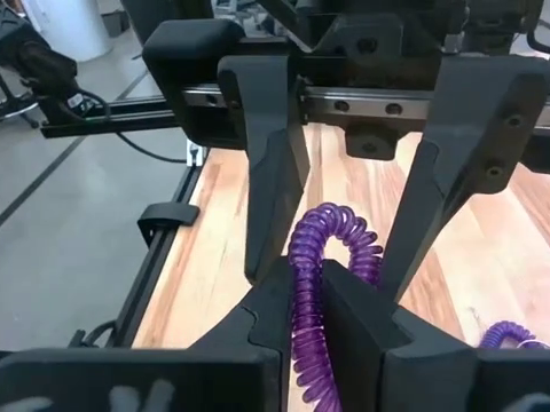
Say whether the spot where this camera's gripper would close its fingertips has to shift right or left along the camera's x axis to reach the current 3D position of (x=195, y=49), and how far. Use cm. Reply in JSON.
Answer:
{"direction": "left", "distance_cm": 4.1}

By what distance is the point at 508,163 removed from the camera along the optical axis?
0.126 metres

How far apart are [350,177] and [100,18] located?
3.981m

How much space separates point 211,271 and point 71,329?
122.6 centimetres

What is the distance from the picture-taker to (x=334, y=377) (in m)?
0.089

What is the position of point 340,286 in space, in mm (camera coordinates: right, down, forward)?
(15, 18, 85)

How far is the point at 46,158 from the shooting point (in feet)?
7.565

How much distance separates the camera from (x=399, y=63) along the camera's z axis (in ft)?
0.445

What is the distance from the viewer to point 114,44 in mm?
3969

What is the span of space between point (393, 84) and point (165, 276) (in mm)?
249

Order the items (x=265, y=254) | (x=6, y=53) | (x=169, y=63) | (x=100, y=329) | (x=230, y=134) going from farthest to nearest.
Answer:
1. (x=6, y=53)
2. (x=100, y=329)
3. (x=230, y=134)
4. (x=169, y=63)
5. (x=265, y=254)

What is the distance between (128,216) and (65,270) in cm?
36.1

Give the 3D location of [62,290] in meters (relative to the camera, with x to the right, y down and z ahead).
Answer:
(-0.829, 0.328, 1.431)

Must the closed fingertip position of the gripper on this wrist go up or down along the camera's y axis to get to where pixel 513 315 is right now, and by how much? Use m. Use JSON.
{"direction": "down", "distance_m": 0.055}

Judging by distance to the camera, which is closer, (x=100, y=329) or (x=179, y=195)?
(x=100, y=329)

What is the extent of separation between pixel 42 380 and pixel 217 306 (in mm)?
260

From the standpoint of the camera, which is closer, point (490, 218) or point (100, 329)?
point (100, 329)

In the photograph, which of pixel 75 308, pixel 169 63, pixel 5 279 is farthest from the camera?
pixel 5 279

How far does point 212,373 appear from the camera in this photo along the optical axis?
3.5 centimetres

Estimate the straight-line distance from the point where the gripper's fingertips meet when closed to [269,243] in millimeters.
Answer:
16

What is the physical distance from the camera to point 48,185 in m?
2.050

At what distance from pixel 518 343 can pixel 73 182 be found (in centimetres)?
223.1

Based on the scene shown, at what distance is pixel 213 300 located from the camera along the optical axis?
0.292 metres

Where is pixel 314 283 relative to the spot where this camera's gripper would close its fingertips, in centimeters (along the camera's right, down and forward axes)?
(0.1, 0.2, -0.9)

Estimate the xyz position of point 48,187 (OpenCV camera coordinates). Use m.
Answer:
(-1.263, -0.106, 2.050)

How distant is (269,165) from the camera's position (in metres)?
0.126

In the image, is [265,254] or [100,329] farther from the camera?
[100,329]
